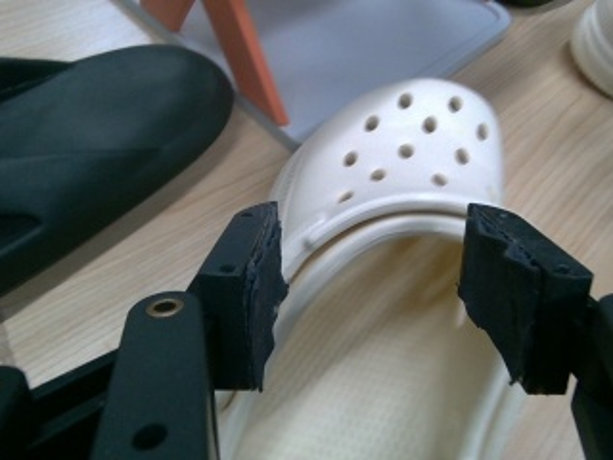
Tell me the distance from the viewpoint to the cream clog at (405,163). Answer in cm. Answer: approximately 16.8 cm
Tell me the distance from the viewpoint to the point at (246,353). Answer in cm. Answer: approximately 7.8 cm
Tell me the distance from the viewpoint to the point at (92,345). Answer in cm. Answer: approximately 18.8 cm
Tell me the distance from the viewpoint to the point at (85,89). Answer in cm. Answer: approximately 22.4 cm
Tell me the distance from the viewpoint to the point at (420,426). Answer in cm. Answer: approximately 17.7 cm
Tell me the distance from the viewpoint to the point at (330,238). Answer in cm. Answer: approximately 12.8 cm
